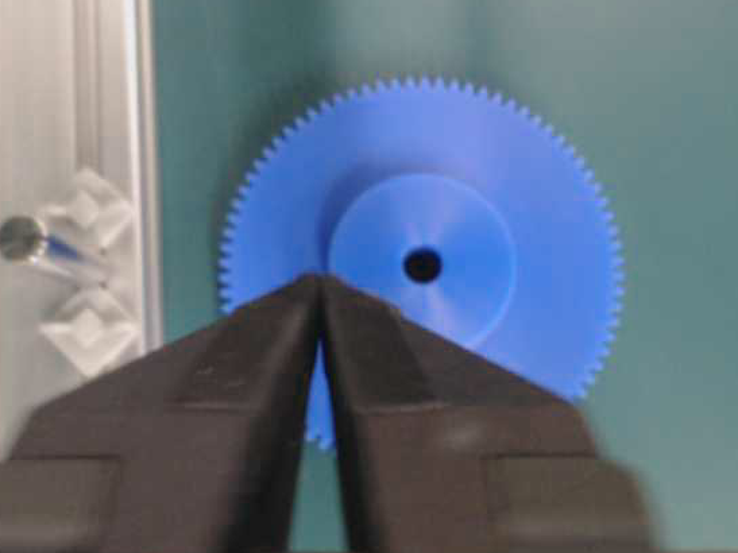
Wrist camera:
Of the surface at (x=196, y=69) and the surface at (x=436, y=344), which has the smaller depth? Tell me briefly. It looks like the surface at (x=436, y=344) is nearer.
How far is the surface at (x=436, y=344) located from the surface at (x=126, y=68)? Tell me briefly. Close to 18.9 cm.
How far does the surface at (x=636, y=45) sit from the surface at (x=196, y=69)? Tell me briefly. My estimate is 14.9 cm.
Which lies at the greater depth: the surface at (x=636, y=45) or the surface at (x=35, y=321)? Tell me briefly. The surface at (x=636, y=45) is farther.
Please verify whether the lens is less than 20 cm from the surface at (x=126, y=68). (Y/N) N
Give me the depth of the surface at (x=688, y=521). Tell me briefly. It's 25.7 cm away.
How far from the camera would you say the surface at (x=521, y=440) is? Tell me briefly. 9.2 cm, roughly.
